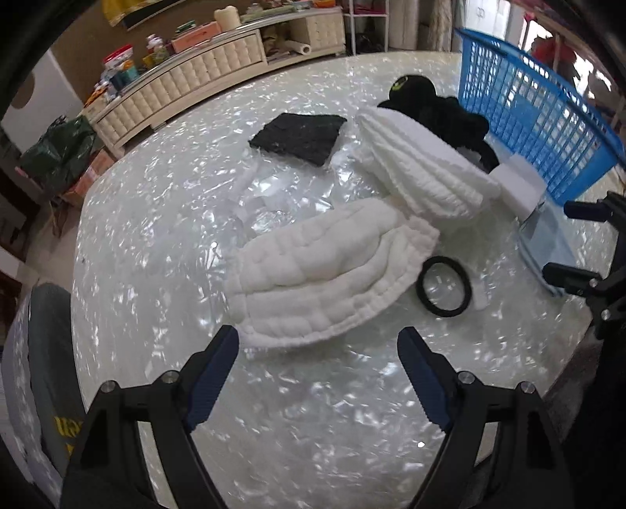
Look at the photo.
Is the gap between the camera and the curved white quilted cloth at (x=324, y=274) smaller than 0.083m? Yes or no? no
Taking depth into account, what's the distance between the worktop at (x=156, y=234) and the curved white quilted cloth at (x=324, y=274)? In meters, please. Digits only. 0.186
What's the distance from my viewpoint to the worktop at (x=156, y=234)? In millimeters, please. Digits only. 211
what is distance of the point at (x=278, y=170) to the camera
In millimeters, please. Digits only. 222
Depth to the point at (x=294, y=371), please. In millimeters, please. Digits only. 150
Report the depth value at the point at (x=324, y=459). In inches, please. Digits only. 4.8
